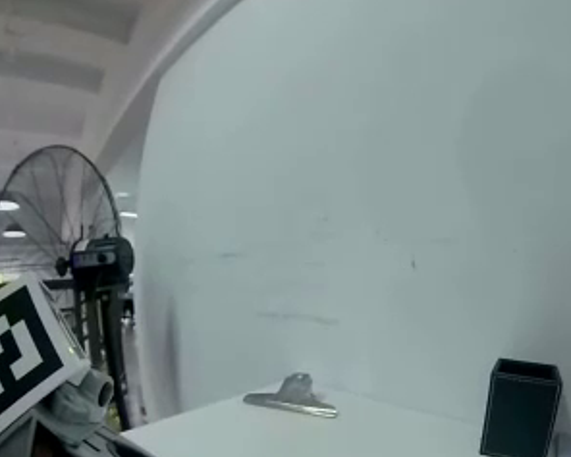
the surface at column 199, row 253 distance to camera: 106.0 cm
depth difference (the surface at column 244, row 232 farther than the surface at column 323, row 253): 23.7 cm
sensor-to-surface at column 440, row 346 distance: 39.2 cm
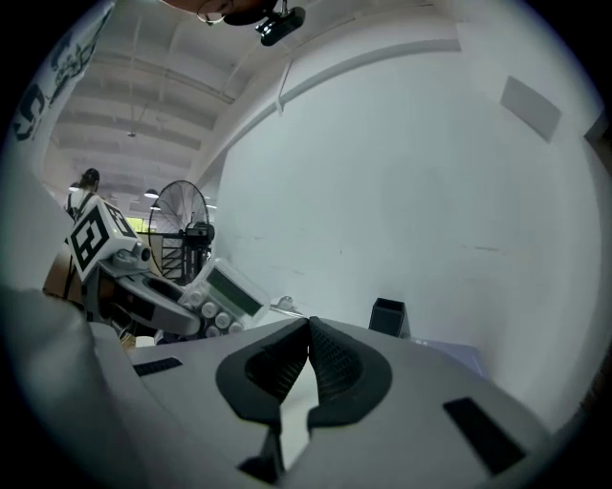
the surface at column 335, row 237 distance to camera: 57.3 cm
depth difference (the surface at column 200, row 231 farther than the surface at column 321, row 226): 30.7 cm
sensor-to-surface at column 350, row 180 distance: 54.6 cm
